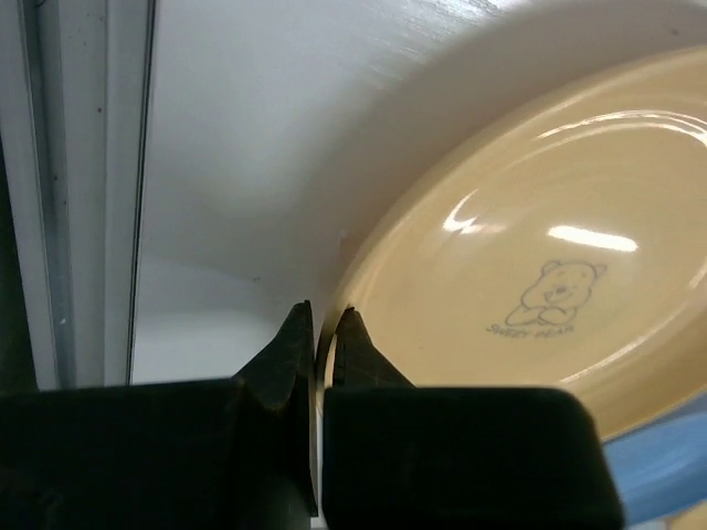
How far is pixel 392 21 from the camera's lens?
0.104 metres

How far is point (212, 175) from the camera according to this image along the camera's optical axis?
0.123 metres

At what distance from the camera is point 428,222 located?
138 millimetres

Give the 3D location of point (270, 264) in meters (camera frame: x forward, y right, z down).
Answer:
(0.147, -0.030, 0.000)

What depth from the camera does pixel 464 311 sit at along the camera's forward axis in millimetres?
166

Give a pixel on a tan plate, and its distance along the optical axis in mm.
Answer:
[530,254], 153 mm

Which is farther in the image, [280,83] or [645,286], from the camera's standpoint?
[645,286]

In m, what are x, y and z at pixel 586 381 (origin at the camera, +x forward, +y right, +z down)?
(0.209, 0.111, 0.057)

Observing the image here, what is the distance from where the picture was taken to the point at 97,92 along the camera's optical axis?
109 mm

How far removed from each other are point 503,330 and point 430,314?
0.117ft

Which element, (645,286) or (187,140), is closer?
(187,140)

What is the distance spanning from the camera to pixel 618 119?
125mm

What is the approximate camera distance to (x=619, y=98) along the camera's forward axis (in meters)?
0.121

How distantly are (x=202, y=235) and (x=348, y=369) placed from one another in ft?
0.235

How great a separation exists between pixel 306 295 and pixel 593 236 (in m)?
0.105

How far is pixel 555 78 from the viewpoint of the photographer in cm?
11.9

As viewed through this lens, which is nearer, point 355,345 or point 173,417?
point 173,417

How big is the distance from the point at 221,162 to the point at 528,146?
0.290ft
